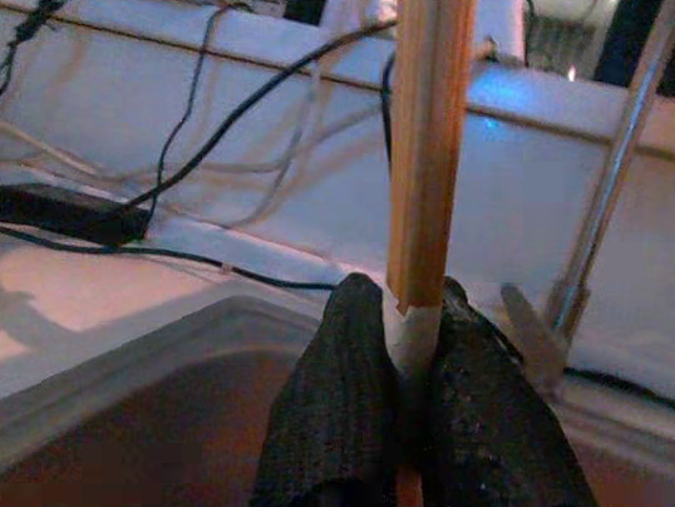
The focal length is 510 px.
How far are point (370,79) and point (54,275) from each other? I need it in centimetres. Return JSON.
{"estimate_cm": 29.6}
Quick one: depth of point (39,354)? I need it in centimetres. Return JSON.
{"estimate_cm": 29.2}
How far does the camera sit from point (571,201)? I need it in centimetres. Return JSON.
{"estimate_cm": 39.2}
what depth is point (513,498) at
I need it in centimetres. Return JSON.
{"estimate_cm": 5.4}
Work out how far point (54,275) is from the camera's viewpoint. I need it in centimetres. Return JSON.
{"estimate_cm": 40.2}
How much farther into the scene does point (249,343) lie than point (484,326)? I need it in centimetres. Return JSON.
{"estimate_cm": 29.1}
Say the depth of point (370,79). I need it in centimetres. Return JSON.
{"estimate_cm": 41.6}
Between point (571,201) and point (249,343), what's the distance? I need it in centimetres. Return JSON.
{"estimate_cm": 27.4}
